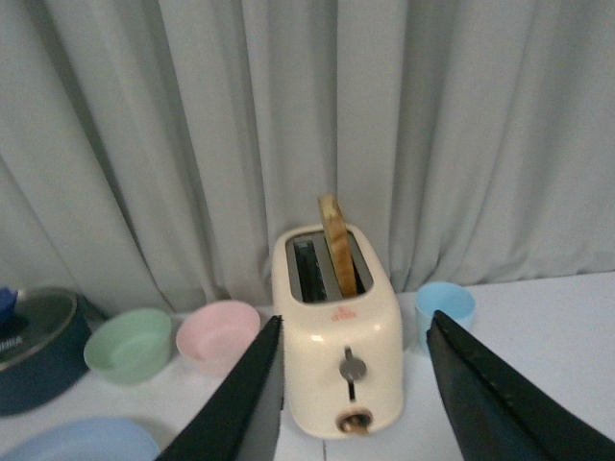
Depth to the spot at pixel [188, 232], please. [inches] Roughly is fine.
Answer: That's 20 in.
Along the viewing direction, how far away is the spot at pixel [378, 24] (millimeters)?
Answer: It's roughly 383 mm from the lens.
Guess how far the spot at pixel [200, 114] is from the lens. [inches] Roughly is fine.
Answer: Roughly 17 in.
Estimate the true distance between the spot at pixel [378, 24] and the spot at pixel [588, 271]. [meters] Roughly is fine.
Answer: Looks like 0.53 m.
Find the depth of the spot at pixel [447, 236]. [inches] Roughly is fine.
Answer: The depth is 22 in.
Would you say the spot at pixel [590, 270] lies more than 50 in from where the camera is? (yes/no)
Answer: no
